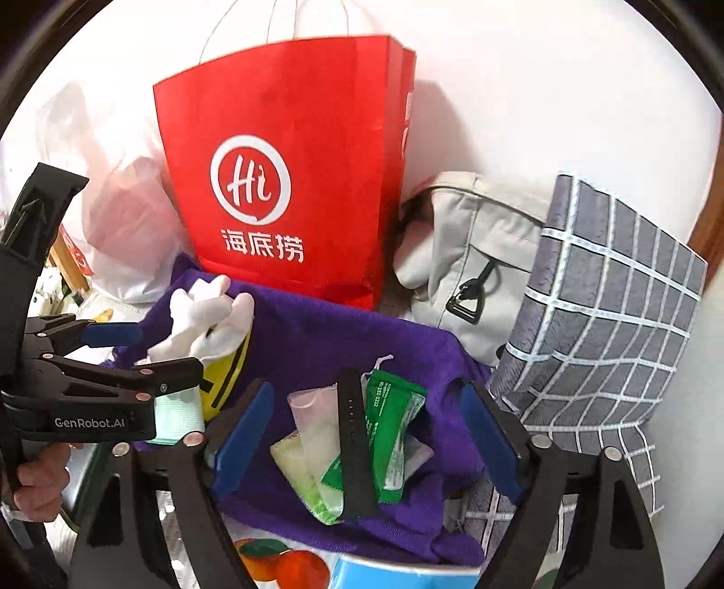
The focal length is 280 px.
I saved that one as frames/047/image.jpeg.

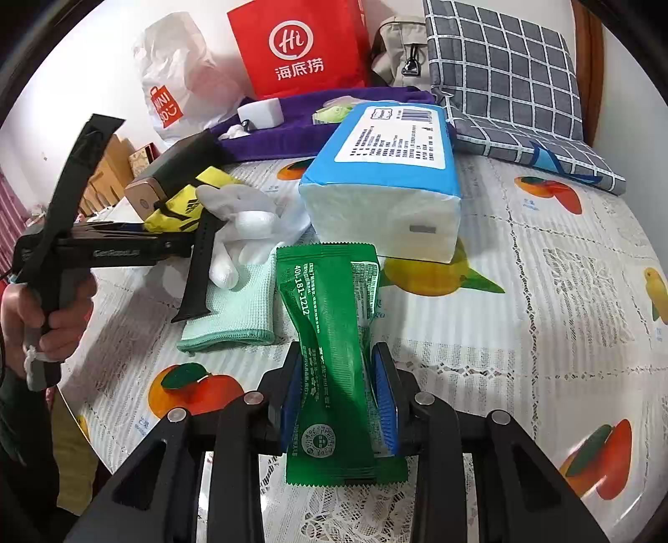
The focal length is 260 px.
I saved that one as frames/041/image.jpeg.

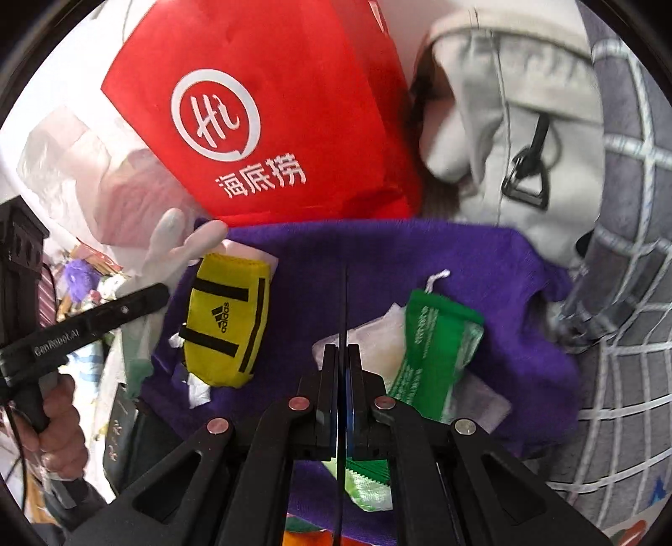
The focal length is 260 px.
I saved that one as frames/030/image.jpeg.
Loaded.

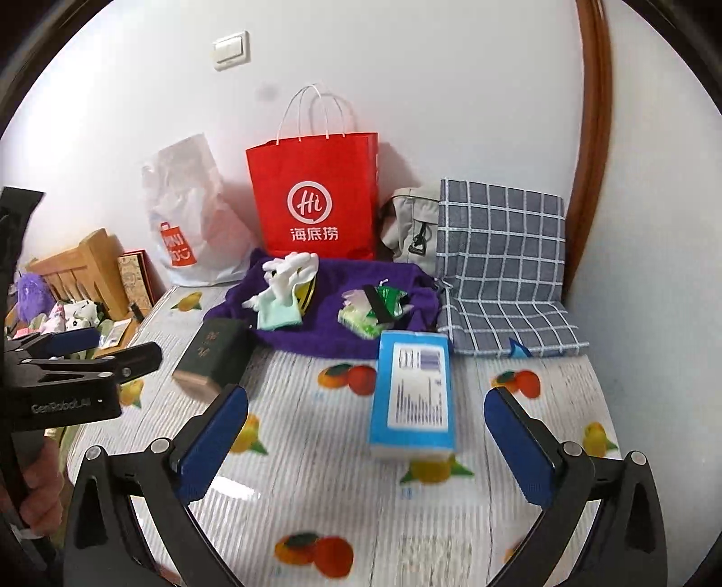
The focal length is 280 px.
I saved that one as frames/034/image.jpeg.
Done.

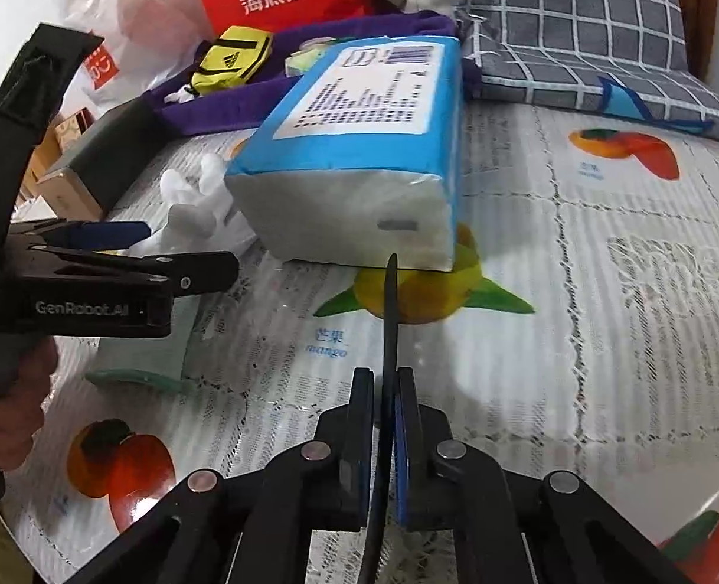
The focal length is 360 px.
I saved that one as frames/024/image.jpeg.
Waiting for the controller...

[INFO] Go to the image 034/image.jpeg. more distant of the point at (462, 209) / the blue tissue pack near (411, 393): point at (462, 209)
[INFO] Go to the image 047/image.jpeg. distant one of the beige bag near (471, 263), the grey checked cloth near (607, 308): beige bag
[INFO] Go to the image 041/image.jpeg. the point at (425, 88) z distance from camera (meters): 0.315
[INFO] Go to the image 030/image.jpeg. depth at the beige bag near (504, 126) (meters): 0.113
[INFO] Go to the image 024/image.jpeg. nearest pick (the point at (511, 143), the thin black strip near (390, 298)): thin black strip near (390, 298)
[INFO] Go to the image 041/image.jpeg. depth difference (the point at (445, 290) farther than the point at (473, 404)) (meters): 0.040
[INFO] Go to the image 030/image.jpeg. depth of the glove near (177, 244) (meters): 0.152
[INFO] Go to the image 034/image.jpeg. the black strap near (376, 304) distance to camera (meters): 0.445
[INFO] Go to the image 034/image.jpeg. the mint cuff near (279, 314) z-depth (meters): 0.432
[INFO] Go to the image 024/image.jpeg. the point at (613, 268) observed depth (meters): 0.134
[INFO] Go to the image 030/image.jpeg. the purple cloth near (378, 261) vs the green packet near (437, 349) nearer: green packet
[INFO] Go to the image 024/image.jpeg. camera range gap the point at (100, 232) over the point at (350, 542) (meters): 0.079
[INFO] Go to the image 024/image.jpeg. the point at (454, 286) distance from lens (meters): 0.148
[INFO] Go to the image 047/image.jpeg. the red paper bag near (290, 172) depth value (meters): 0.193
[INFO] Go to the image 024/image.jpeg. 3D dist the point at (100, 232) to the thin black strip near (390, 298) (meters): 0.177
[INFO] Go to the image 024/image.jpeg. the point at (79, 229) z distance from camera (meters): 0.163
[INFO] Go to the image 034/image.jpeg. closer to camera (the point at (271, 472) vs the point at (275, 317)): point at (271, 472)
